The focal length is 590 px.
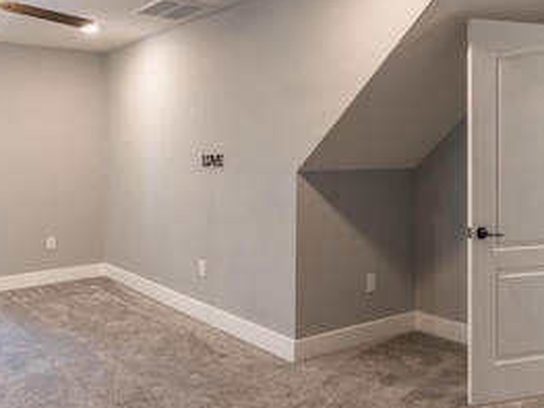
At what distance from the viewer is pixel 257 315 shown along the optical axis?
171 inches

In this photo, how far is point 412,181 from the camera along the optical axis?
183 inches

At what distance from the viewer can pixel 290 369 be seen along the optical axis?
385 centimetres

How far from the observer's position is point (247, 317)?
14.6 ft

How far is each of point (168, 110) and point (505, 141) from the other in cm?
309

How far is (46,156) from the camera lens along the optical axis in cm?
628

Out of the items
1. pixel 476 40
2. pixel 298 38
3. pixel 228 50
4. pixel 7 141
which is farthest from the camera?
pixel 7 141

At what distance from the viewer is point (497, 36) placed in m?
3.14

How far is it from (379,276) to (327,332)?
63cm

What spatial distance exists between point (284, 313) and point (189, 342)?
80 cm

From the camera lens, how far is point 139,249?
234 inches

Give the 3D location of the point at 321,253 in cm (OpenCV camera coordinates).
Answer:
(35, 33, 411)

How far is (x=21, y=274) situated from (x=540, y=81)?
5.17 m

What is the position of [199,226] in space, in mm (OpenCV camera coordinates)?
(-593, 178, 4964)

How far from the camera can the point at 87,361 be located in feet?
13.3

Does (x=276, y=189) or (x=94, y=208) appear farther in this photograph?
(x=94, y=208)

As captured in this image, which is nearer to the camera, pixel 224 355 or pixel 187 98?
pixel 224 355

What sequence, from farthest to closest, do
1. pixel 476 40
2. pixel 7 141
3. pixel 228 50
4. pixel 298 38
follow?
pixel 7 141
pixel 228 50
pixel 298 38
pixel 476 40

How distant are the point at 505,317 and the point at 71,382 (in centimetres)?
258

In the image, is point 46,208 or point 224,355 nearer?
point 224,355

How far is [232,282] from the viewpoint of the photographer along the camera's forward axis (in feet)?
15.1

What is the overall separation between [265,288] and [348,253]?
640 mm

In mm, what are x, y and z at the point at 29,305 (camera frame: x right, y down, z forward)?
(-2169, 898, 5477)
